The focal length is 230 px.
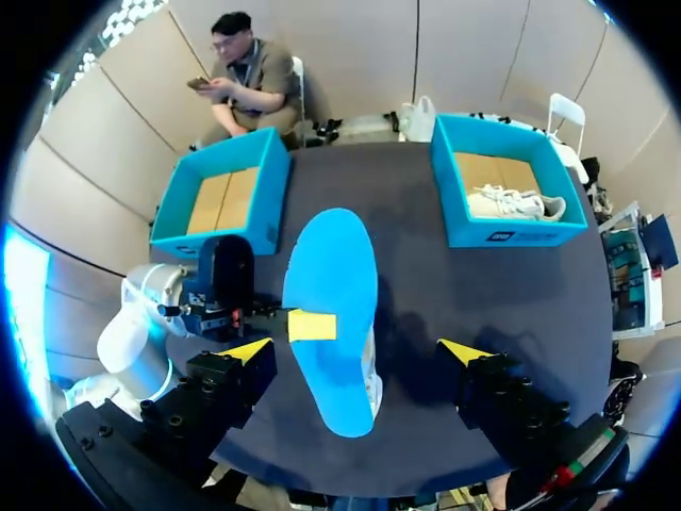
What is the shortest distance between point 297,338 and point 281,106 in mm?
1166

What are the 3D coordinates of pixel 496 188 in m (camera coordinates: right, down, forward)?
(0.320, -0.166, 0.420)

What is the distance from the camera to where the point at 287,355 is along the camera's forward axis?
0.45 meters

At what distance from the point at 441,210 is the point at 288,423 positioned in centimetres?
62.6

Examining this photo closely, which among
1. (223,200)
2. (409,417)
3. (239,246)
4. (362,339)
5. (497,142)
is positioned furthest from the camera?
(223,200)

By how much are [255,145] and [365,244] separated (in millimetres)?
525

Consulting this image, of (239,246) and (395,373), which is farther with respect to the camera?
(395,373)

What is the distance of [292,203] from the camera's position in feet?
1.82

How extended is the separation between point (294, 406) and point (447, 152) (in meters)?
0.65

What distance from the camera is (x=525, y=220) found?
0.34 meters

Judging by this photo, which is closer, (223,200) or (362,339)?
(362,339)

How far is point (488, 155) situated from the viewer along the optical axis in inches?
21.23

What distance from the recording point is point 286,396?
0.42 m

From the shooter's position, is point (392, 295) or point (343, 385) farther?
point (392, 295)

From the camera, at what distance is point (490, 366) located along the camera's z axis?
0.218 feet

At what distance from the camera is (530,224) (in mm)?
337

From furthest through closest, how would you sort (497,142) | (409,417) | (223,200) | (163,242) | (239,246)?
(223,200) > (497,142) > (163,242) > (409,417) > (239,246)

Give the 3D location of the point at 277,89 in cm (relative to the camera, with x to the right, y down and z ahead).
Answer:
(-38.4, -84.0, 80.8)

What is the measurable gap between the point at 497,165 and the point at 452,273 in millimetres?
381

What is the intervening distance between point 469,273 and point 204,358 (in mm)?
506

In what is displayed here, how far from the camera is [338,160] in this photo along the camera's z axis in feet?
1.91

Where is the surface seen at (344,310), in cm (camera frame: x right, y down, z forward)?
(-1.0, 4.2, 18.9)

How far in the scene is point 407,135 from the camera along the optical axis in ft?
4.83
